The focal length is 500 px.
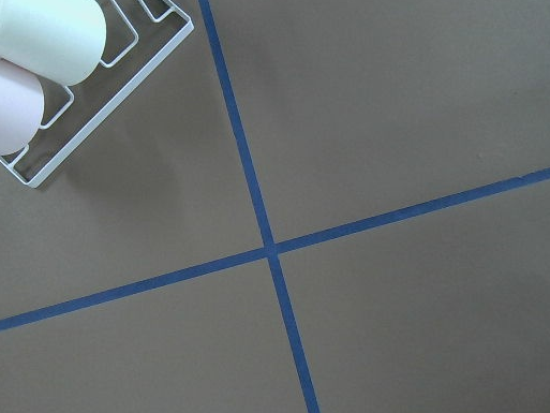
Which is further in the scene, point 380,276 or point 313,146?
point 313,146

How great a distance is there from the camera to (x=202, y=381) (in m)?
0.433

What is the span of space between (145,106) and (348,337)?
0.954 feet

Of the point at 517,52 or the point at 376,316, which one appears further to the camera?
the point at 517,52

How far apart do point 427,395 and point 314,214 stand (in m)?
0.182

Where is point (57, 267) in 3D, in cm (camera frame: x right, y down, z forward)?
(-20.3, 5.7, 46.3)

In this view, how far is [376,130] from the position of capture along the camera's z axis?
1.539ft

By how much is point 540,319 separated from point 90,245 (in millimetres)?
406

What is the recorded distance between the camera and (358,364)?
0.427 meters

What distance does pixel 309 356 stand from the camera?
43.1 centimetres

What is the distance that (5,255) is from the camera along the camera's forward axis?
468mm

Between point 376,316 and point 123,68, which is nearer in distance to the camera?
point 376,316

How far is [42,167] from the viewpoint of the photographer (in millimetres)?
483

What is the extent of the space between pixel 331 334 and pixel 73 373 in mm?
234

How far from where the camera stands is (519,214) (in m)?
0.444

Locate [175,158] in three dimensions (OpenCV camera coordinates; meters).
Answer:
(-0.095, -0.046, 0.477)

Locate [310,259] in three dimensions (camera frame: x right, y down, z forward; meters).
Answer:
(0.032, 0.047, 0.448)

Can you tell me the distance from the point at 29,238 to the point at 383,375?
34.8 cm

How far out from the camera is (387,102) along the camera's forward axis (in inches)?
18.67

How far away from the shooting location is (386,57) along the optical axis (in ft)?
1.586

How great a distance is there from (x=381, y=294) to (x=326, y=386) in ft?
0.304
